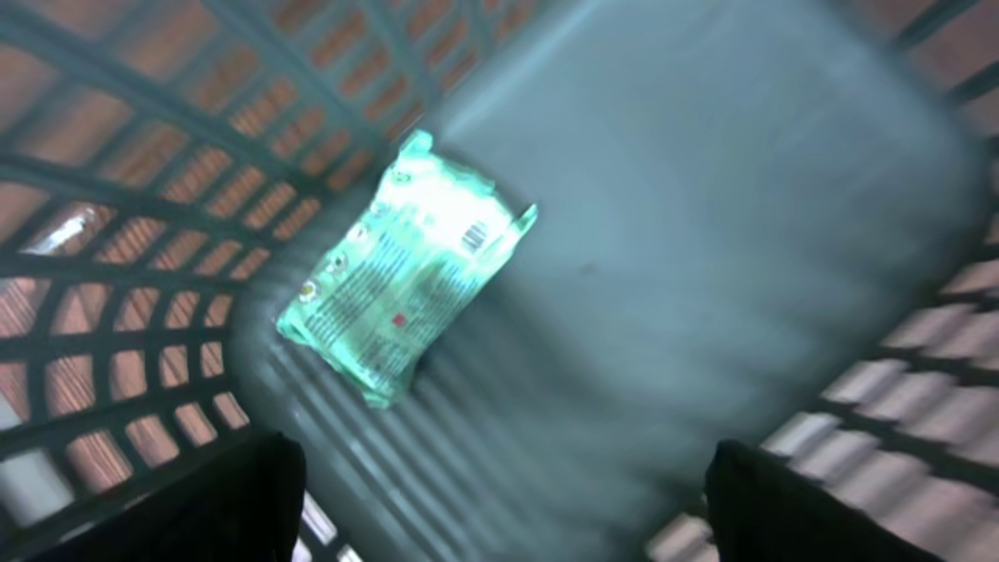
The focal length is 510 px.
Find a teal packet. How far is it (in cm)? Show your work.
Position in the image: (428, 244)
Edge pixels: (336, 368), (477, 172)
Size in the image = sqrt((477 - 336)**2 + (368 - 172)**2) = 241 px
Real size ~ 11.8 cm
Depth = focal length * real size / size in the image = 510 * 11.8 / 241 = 25.0 cm
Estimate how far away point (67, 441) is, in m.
0.178
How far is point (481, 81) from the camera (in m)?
0.263
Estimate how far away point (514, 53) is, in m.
0.261
